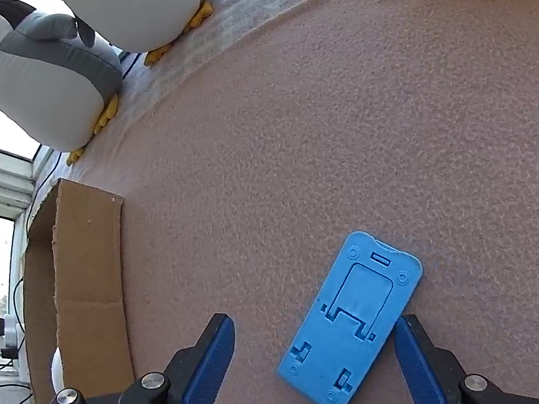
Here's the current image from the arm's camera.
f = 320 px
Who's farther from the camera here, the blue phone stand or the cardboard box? the cardboard box
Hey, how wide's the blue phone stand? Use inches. 1.4 inches
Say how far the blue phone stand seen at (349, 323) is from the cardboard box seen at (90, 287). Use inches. 7.6 inches
